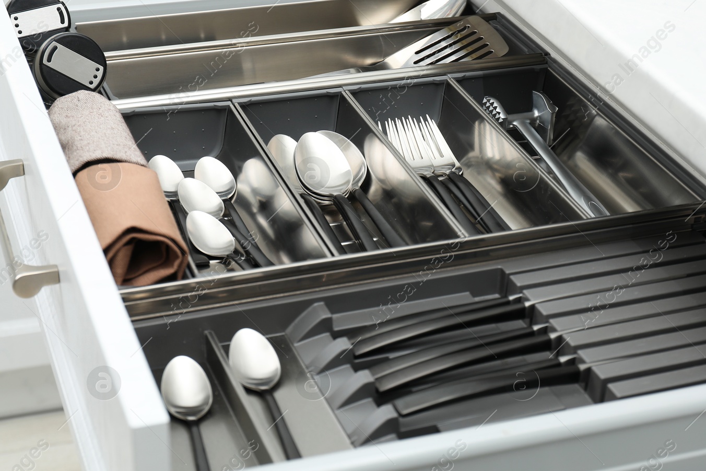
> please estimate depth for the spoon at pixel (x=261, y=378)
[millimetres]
About 861 mm
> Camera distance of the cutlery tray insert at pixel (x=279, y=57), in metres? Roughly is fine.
About 1.22 m
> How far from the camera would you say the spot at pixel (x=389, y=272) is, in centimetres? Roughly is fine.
About 92 cm
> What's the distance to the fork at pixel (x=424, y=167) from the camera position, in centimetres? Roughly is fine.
About 111 cm
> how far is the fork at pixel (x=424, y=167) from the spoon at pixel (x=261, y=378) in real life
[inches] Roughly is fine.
About 13 in
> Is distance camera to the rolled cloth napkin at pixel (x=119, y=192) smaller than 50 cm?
No
